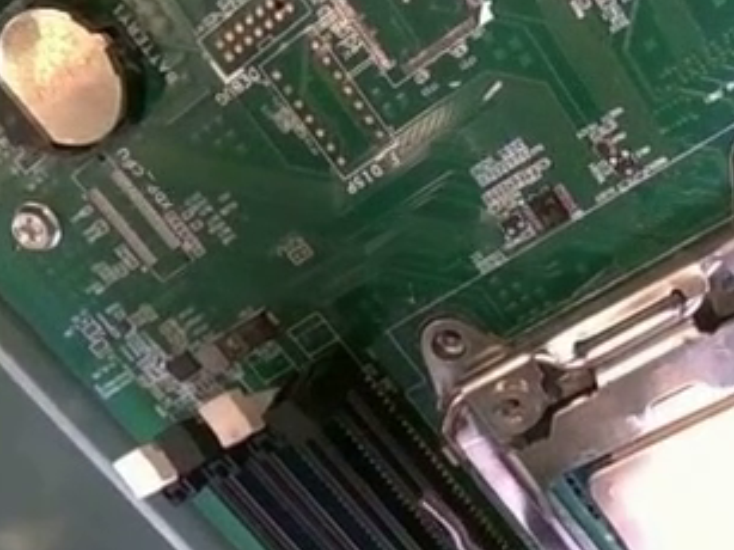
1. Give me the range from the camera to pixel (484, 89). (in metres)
0.134 m
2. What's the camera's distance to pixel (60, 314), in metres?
0.169 m
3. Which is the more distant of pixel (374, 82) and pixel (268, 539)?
Pixel (268, 539)
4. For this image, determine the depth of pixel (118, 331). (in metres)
0.168 m
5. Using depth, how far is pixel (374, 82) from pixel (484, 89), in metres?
0.016 m
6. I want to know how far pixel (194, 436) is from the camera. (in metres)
0.150 m
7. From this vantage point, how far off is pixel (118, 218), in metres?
0.159 m
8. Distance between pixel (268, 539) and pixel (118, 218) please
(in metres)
0.063 m
